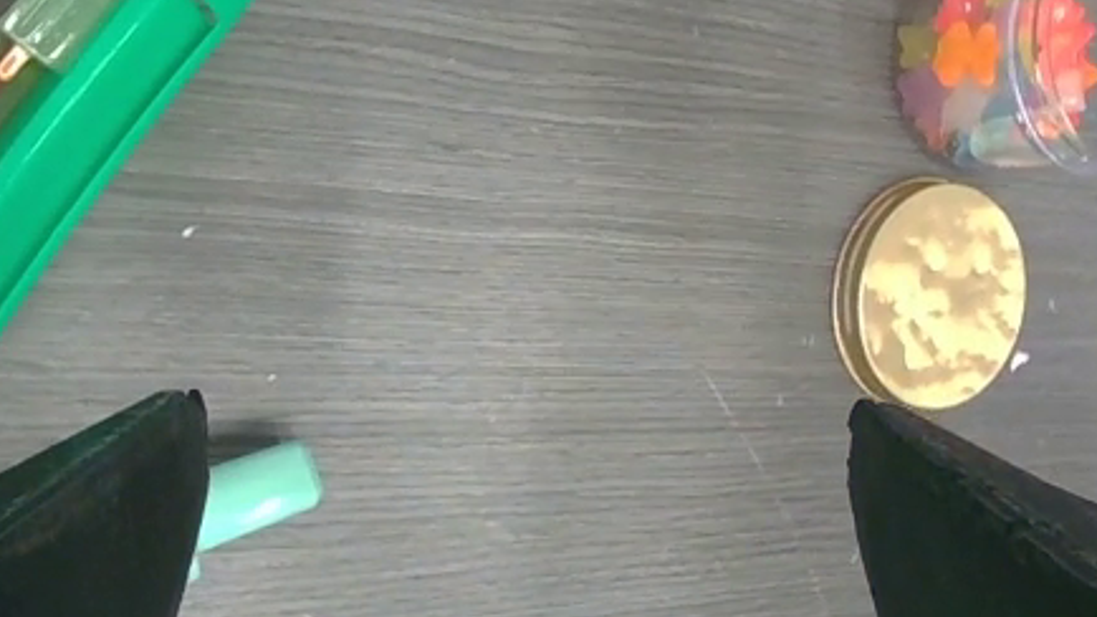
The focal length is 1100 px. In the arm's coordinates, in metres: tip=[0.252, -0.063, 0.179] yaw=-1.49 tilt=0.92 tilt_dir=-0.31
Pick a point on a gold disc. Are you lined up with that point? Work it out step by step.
Gold disc: pixel (933, 264)
Spot straight below the gripper: (261, 323)
Gap right in the picture ≈ 0.235 m
Gap up in the picture ≈ 0.013 m
Picture right, in the arm's axes = (cos(yaw), sin(yaw)) = (cos(-1.49), sin(-1.49)) = (0.081, -0.997)
Picture up, in the arm's axes = (-sin(yaw), cos(yaw)) = (0.997, 0.081)
Move = gap right * picture right + gap up * picture up = 0.235 * (0.081, -0.997) + 0.013 * (0.997, 0.081) = (0.032, -0.233) m
Target = tip + move = (0.252, -0.063) + (0.032, -0.233) = (0.284, -0.296) m
Length of the move = sqrt(0.032^2 + (-0.233)^2) = 0.235 m
Lined up (within 0.02 m)? 0.235 >= 0.02, so no
